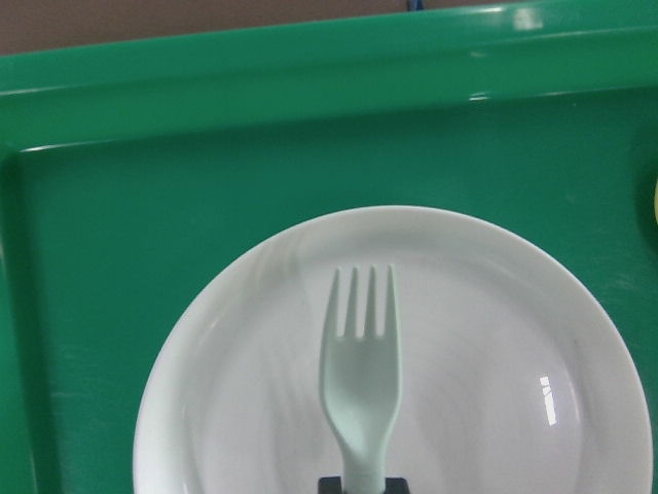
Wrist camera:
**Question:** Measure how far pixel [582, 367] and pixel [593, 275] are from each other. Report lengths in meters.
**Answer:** About 0.037 meters

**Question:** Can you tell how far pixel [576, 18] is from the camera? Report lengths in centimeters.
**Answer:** About 16.0 centimeters

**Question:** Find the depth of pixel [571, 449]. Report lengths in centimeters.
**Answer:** About 18.1 centimeters

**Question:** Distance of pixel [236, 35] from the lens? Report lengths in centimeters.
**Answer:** About 15.6 centimeters

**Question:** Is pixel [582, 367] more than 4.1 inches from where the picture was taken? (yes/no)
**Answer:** Yes

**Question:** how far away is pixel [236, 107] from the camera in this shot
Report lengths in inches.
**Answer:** About 6.9 inches

